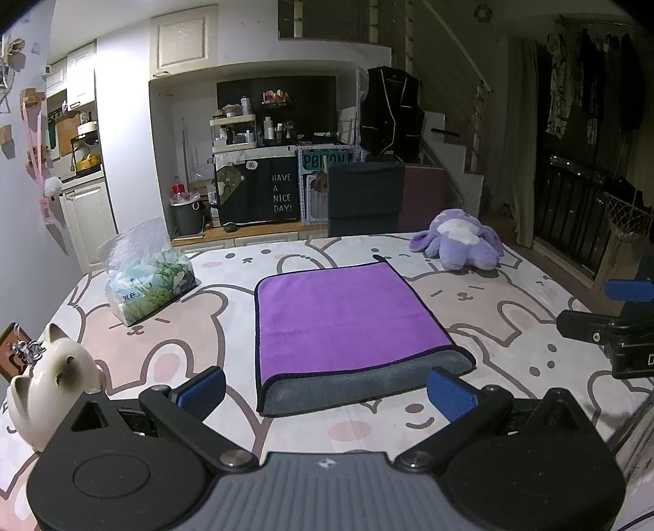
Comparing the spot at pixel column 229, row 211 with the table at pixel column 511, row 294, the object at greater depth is the spot at pixel column 229, row 211.
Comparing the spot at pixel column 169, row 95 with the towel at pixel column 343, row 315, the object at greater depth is the spot at pixel column 169, row 95.
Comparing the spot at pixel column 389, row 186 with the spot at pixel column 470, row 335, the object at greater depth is the spot at pixel column 389, row 186.
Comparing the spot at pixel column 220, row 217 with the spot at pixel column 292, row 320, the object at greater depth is the spot at pixel column 220, row 217.
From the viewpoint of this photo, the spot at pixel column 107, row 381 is 36.5cm away.
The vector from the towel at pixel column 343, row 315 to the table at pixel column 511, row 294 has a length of 36.8cm.
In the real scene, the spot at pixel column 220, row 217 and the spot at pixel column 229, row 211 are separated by 8.3cm, point to point.
